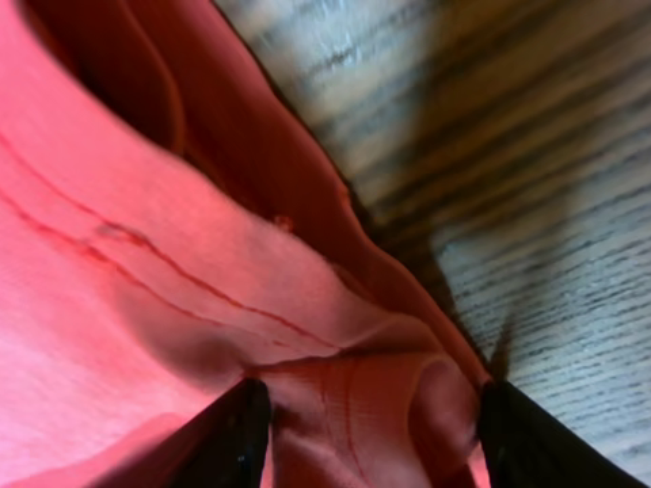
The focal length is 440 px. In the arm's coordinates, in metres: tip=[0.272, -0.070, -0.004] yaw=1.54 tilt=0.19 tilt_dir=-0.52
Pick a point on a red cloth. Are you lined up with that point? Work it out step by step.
Red cloth: at (134, 292)
Going straight down, the gripper lands at: (372, 403)
Offset right in the picture ≈ -0.042 m
Offset up in the picture ≈ 0.032 m
Picture right, in the arm's axes = (cos(yaw), sin(yaw)) = (cos(1.54), sin(1.54)) = (0.031, 1.000)
Picture up, in the arm's axes = (-sin(yaw), cos(yaw)) = (-1.000, 0.031)
Move = offset right × picture right + offset up × picture up = -0.042 × (0.031, 1.000) + 0.032 × (-1.000, 0.031) = (-0.033, -0.041) m
Target = tip + move = (0.272, -0.070) + (-0.033, -0.041) = (0.239, -0.111) m
Length of the move = √((-0.033)² + (-0.041)²) = 0.053 m
Lined up (within 0.02 m)? 0.053 ≥ 0.02, so no
